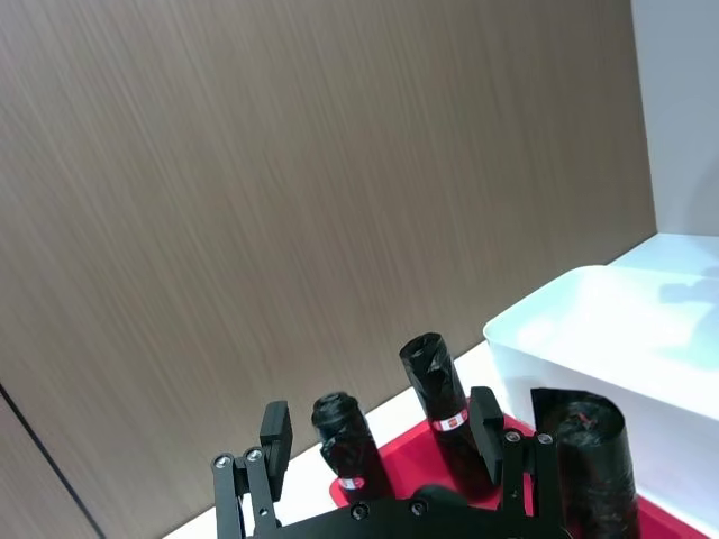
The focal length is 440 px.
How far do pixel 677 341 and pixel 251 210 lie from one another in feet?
1.663

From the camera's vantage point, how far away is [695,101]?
70.9cm

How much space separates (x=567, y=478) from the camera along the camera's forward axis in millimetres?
259

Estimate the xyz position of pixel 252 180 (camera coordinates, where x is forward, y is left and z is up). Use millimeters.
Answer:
(508, 126, 96)

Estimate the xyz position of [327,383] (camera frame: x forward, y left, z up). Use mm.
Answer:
(583, 45, -157)

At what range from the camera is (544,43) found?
26.33 inches

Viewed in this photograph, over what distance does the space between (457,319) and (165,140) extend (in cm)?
45.8

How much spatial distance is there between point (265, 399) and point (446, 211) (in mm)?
351

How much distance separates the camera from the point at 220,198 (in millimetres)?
496

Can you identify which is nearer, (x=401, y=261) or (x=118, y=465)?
(x=118, y=465)

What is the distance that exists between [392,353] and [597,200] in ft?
1.500

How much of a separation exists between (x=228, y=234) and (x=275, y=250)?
5.9 cm

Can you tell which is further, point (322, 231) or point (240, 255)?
point (322, 231)

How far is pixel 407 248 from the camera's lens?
61.1 cm

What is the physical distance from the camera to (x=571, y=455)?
0.250m

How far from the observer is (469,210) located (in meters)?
0.649

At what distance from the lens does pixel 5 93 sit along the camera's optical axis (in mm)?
402

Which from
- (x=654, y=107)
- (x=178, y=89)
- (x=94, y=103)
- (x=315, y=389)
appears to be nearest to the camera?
(x=94, y=103)

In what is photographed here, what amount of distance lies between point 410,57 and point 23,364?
0.561m

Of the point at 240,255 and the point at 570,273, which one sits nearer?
the point at 240,255

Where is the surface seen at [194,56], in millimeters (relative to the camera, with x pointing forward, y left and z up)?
(466, 177, 220)

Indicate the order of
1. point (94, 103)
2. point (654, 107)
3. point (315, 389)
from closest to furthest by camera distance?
point (94, 103), point (315, 389), point (654, 107)

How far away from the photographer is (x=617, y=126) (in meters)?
0.763
